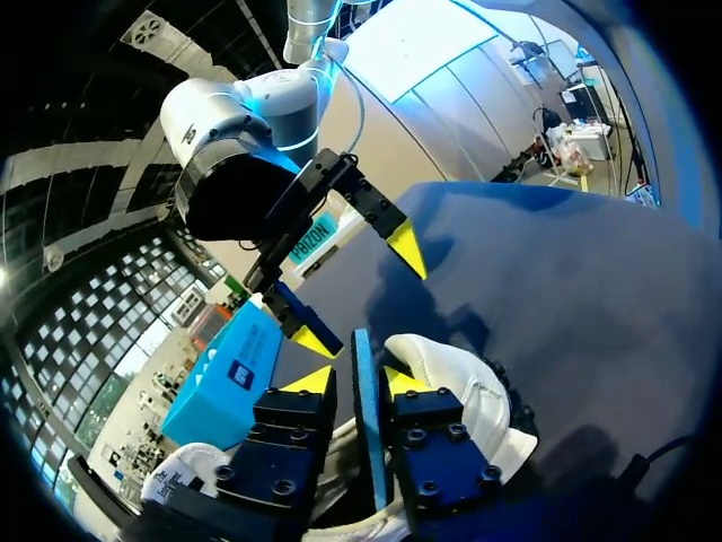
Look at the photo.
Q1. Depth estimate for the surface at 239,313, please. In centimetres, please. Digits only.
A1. 55.3

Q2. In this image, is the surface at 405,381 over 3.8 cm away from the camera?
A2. yes

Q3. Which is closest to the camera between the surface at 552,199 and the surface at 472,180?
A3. surface at 552,199

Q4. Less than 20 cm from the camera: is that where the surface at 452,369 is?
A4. yes

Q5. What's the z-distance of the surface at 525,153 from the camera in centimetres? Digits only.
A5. 176.6

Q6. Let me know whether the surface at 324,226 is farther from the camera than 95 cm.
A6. yes

